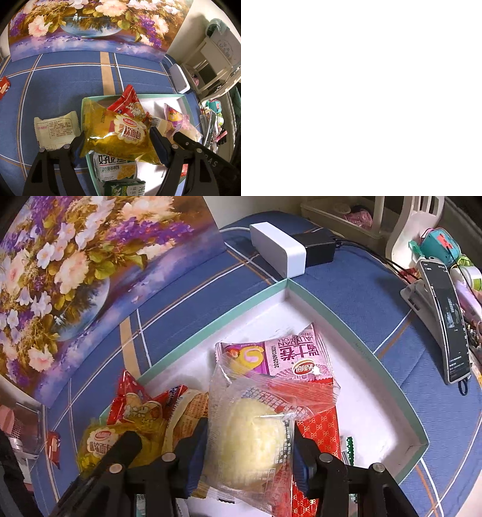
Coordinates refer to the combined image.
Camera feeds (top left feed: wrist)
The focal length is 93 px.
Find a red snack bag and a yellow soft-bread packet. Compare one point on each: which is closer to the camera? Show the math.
Red snack bag: at (131, 103), depth ≈ 14.4 cm
Yellow soft-bread packet: at (120, 134), depth ≈ 9.0 cm
Compare the depths: 9.0 < 14.4
Closer: yellow soft-bread packet
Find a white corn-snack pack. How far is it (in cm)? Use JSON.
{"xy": [114, 167], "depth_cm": 11.2}
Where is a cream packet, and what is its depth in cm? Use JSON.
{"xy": [57, 129], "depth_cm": 11.8}
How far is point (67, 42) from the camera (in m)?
0.189
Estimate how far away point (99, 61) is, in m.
0.228
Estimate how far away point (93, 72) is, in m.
0.207
